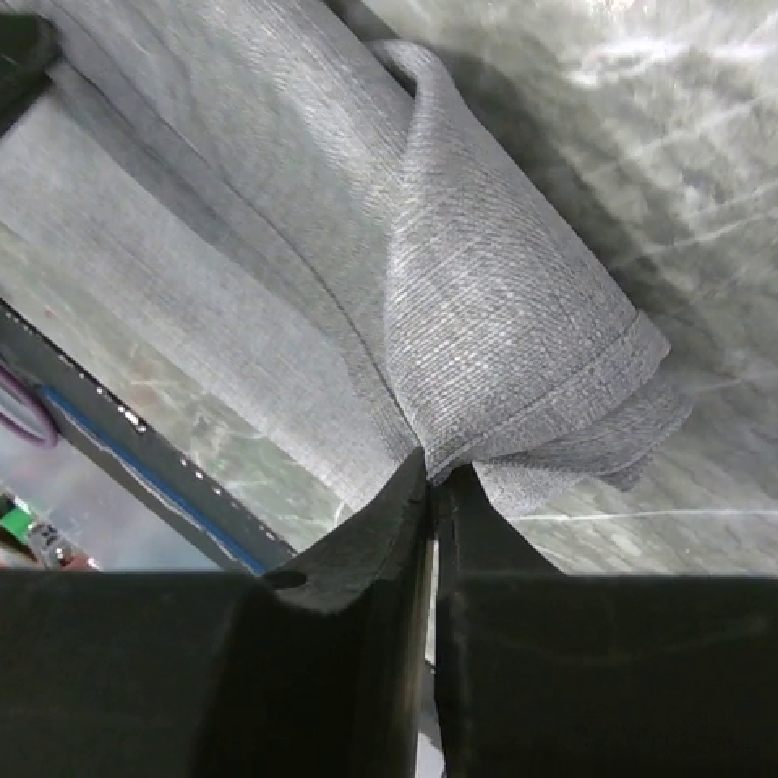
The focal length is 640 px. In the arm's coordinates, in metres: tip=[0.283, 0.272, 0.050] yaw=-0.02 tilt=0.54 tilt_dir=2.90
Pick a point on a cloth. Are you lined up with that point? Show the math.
Cloth: pixel (284, 195)
Spot straight below the gripper: (509, 375)
Error right in the image: about -0.066 m
Error up in the image: about 0.038 m
Image right, in the arm's axes = (cos(yaw), sin(yaw)) = (cos(-0.02), sin(-0.02)) = (1.000, -0.020)
Image up, in the arm's axes = (-sin(yaw), cos(yaw)) = (0.020, 1.000)
Move = error right * image right + error up * image up = -0.066 * (1.000, -0.020) + 0.038 * (0.020, 1.000) = (-0.065, 0.039) m
Goal = tip + move = (0.283, 0.272) + (-0.065, 0.039) = (0.218, 0.311) m
Length of the move = sqrt((-0.065)^2 + 0.039^2) = 0.076 m
Lined up (within 0.02 m)? 0.076 >= 0.02, so no
